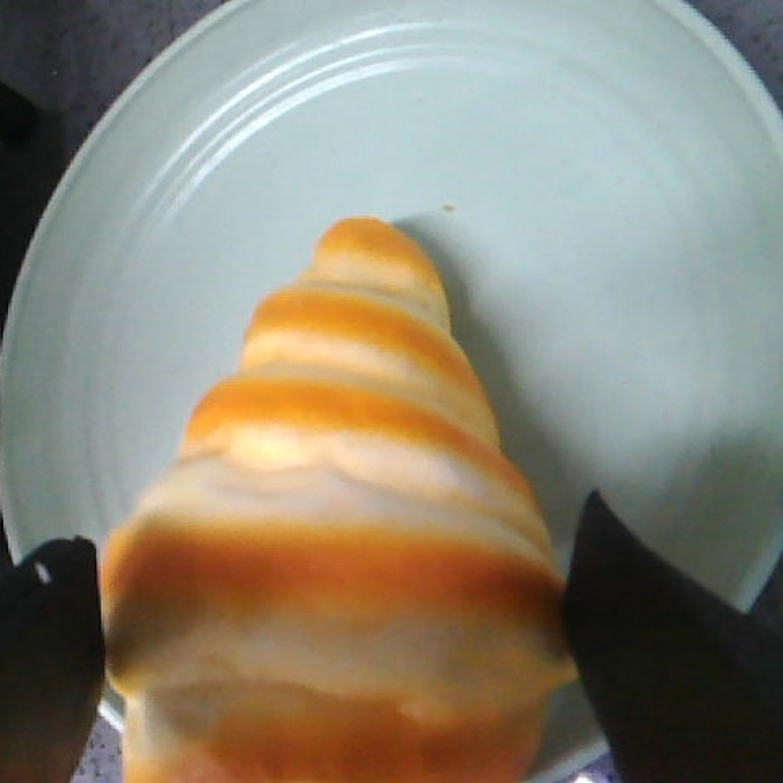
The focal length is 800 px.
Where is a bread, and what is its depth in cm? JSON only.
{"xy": [330, 588], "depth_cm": 10.9}
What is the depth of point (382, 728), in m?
0.104
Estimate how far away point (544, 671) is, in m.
0.113
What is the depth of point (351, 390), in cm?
13.5
